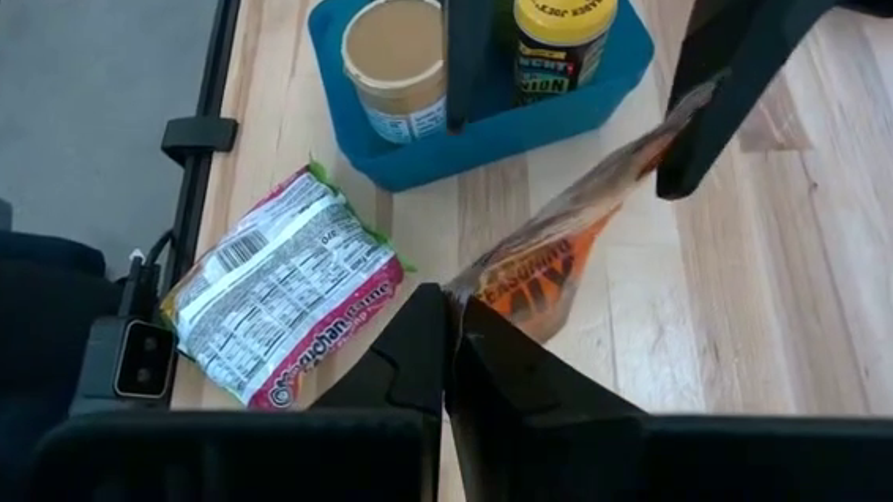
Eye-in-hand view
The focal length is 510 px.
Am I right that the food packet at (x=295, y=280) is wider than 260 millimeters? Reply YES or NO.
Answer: NO
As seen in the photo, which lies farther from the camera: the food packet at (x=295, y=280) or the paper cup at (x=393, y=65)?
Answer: Out of the food packet at (x=295, y=280) and the paper cup at (x=393, y=65), the one further from the camera is the food packet.
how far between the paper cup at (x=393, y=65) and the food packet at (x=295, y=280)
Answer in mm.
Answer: The Euclidean distance from the paper cup at (x=393, y=65) to the food packet at (x=295, y=280) measures 130 millimeters.
